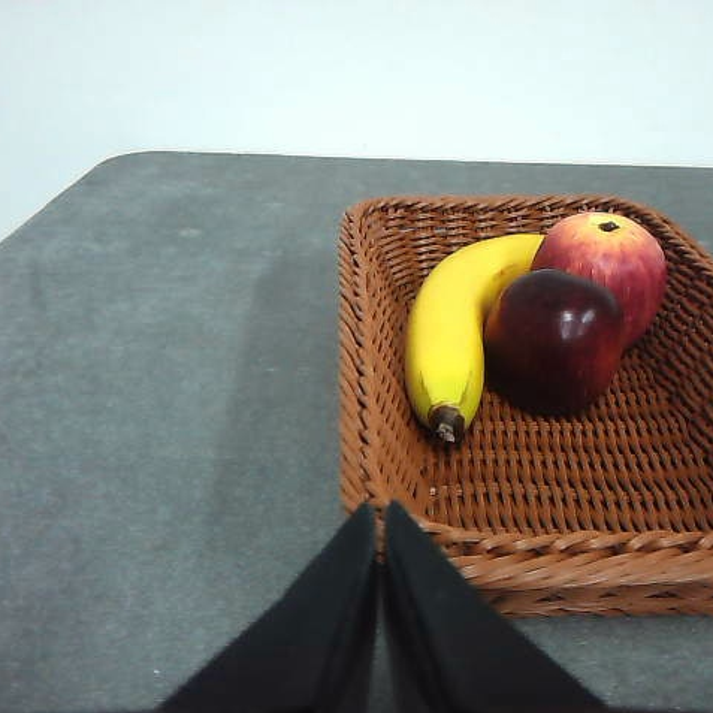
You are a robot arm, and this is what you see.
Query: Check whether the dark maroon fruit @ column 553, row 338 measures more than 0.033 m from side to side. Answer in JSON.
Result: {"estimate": true}
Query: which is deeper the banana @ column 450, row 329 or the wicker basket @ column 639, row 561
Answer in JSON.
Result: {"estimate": "banana"}
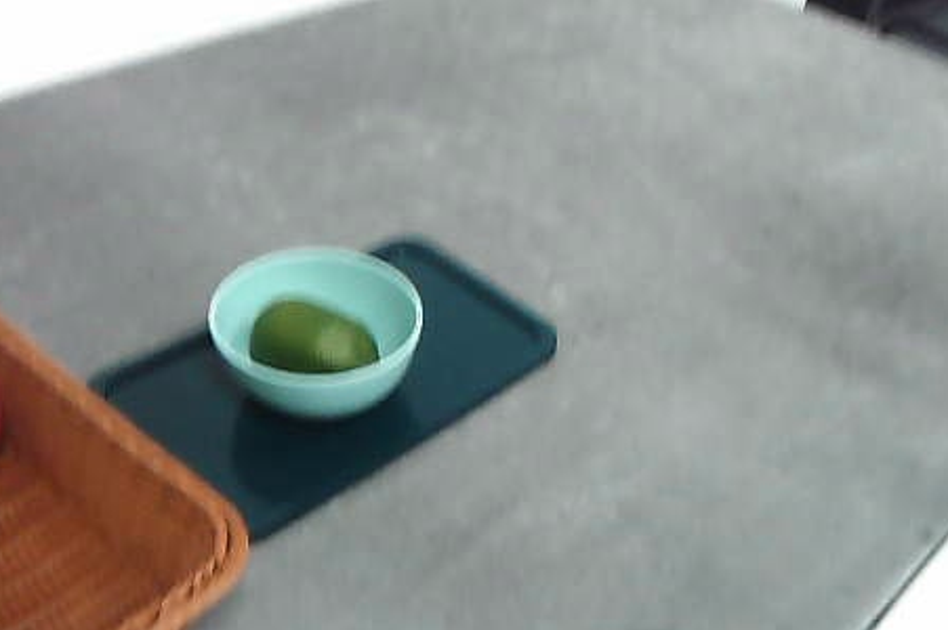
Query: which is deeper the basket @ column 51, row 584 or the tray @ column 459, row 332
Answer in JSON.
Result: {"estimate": "tray"}
